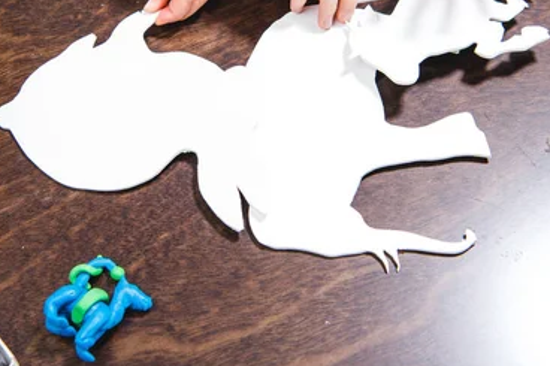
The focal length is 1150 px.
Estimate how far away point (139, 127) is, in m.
0.837
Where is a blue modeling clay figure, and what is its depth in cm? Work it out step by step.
Location: (91, 305)
Edges: (51, 332), (127, 281)
Size in the image = √((127 - 51)² + (332 - 281)²) = 92 px
Actual size ≈ 6.0 cm
Distance from the camera = focal length · actual size / size in the image = 1150 · 6.0 / 92 = 75.0 cm
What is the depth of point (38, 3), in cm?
90.4
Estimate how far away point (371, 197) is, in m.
0.812
